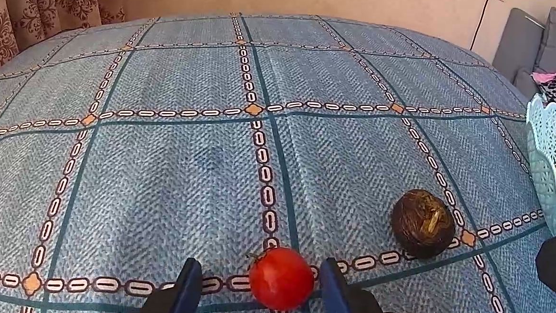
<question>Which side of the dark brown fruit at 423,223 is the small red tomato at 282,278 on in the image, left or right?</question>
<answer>left</answer>
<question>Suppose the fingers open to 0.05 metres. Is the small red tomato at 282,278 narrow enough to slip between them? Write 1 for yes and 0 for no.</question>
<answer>1</answer>
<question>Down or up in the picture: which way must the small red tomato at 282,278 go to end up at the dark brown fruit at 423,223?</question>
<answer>up</answer>
